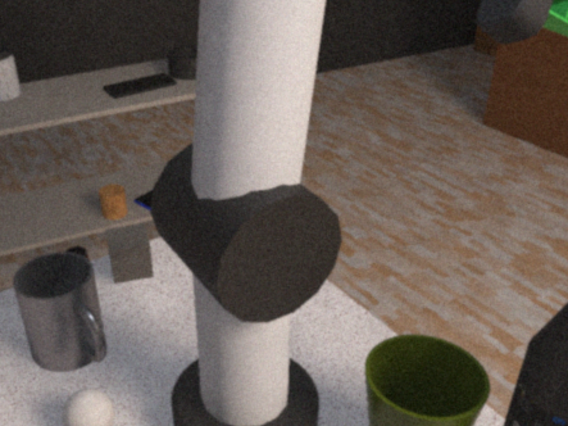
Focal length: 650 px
<question>depth check: the block at pixel <130, 253> vs the ball at pixel <87, 415>, which is farther
Answer in a sentence.</question>
<answer>That's the block.</answer>
<question>For this image, determine the depth of point <173, 176>. Tell me briefly.</question>
<answer>Depth: 0.428 m.</answer>
<question>closer one? point <286, 14> / the mug at pixel <62, 315>
Answer in a sentence.</question>
<answer>It looks like point <286, 14> is nearer.</answer>
<question>distance from camera to the cup at pixel <425, 390>? Tell me briefly.</question>
<answer>Depth: 0.517 m.</answer>
<question>ok so point <59, 384> and point <226, 383>, which one is further away from the camera in this shot
Tell me briefly.</question>
<answer>Looks like point <59, 384>.</answer>
<question>Let me know the depth of point <226, 155>. Tell me briefly.</question>
<answer>Maybe 0.377 m.</answer>
<question>Depth estimate for point <75, 363>, please. Tell me briefly.</question>
<answer>0.574 m from the camera.</answer>
